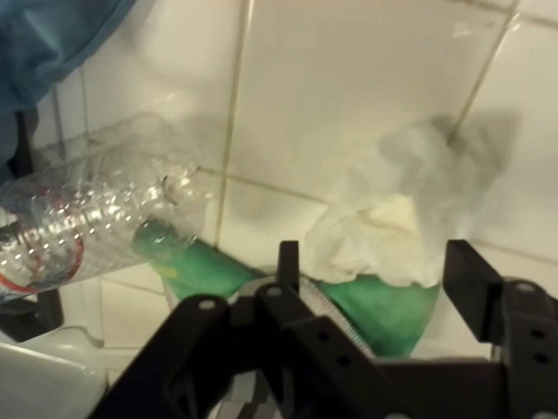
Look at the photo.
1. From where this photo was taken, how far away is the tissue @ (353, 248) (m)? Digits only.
0.242
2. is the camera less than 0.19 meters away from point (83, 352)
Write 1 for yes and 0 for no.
0
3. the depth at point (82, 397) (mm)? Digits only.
380
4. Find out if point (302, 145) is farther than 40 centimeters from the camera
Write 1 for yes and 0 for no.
0
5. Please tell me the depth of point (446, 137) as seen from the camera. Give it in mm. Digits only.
208
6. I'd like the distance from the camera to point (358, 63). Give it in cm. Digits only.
19.7
